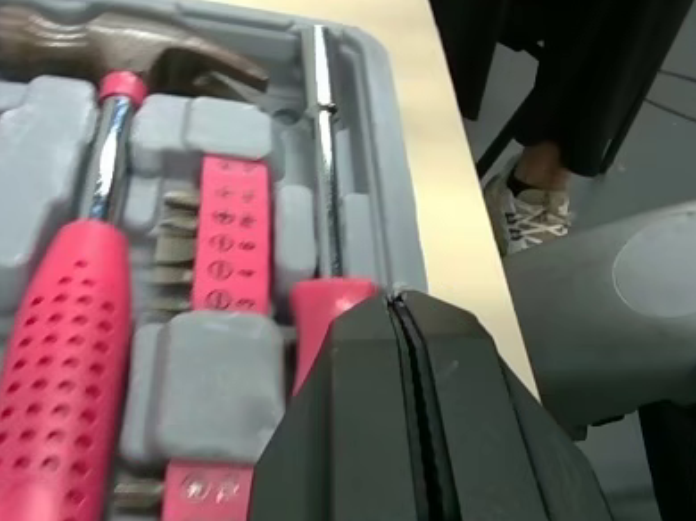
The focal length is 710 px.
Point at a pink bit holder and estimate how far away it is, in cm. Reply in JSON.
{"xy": [227, 289], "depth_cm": 15.0}
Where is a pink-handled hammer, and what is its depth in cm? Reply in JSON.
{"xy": [41, 414], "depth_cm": 12.4}
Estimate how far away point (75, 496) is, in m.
0.119
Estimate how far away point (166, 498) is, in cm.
12.2
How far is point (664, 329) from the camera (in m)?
0.289
